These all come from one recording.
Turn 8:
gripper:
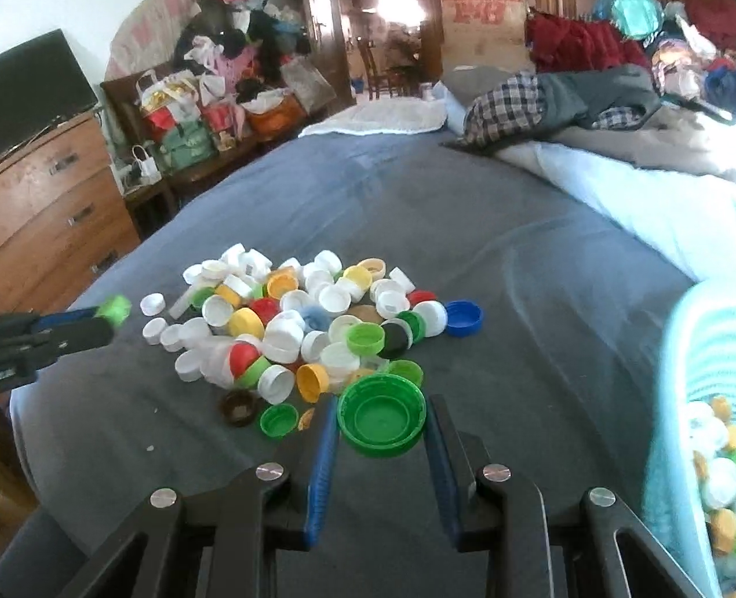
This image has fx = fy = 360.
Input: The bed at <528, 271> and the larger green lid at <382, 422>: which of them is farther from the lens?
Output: bed
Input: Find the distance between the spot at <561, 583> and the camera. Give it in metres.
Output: 0.113
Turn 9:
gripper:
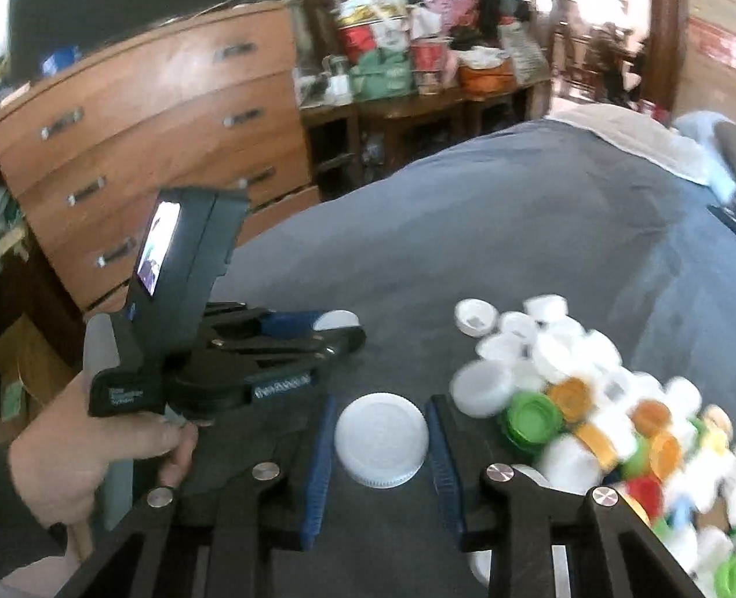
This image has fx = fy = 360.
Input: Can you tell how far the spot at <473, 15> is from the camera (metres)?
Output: 1.152
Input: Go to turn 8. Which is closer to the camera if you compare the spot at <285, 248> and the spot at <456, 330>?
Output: spot at <456, 330>
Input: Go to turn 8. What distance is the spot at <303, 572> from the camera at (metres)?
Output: 0.161
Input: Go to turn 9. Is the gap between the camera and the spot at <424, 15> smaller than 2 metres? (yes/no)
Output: yes
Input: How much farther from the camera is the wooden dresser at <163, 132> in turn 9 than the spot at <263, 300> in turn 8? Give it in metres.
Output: 0.347
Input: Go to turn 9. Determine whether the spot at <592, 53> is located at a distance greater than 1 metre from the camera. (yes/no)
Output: yes
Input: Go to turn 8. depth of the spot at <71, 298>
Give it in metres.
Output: 0.845
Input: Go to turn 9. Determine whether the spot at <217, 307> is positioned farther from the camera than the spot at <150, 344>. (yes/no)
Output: yes
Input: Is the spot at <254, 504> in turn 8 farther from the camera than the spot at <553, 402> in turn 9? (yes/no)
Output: no
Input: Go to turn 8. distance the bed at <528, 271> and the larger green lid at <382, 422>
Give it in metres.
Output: 0.322
